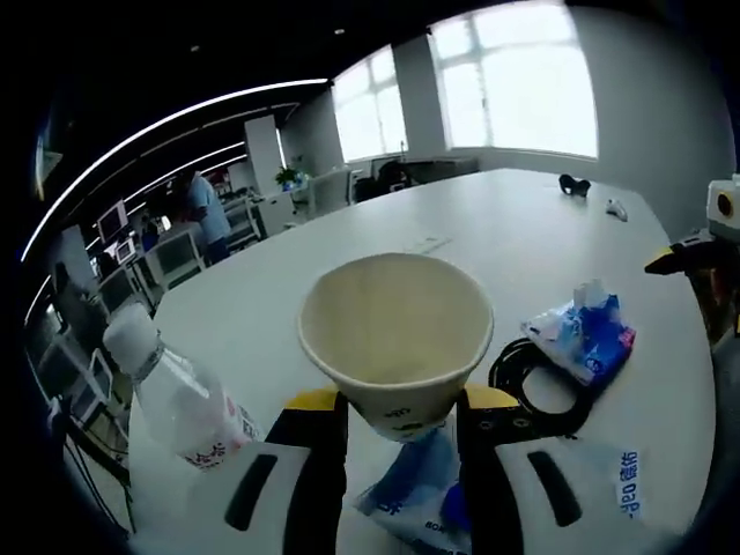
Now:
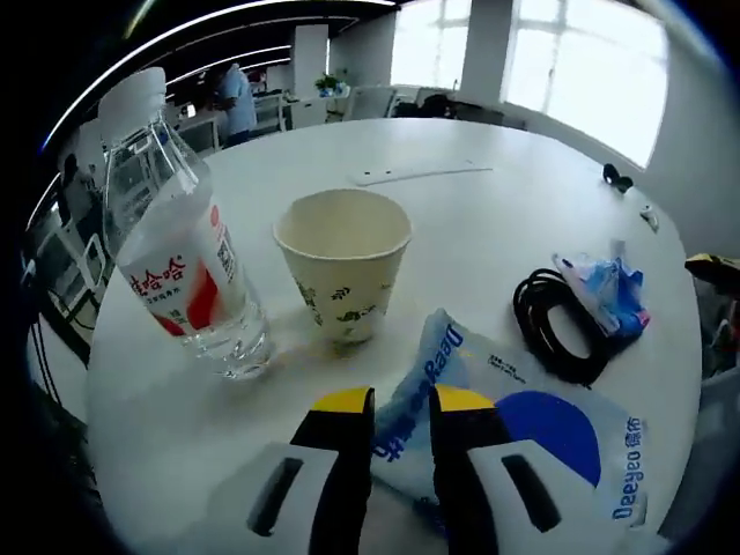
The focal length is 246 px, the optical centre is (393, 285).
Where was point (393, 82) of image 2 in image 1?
[346, 160]
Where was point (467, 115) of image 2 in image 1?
[422, 175]
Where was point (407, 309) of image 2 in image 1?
hidden
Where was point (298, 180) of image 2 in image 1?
[281, 305]
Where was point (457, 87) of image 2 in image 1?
[405, 148]
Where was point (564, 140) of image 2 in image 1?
[517, 164]
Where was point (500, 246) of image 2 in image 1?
hidden
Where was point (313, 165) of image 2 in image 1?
[291, 285]
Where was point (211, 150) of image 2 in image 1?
[194, 263]
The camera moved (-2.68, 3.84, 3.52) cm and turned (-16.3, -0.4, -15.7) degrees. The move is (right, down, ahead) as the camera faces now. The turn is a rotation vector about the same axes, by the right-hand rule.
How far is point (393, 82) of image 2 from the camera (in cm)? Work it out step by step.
In image 1: (346, 160)
Lens distortion: too large to triangulate
Estimated depth ≈ 316.1 cm
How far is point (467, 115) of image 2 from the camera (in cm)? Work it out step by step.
In image 1: (422, 175)
Lens distortion: too large to triangulate
Estimated depth ≈ 207.8 cm
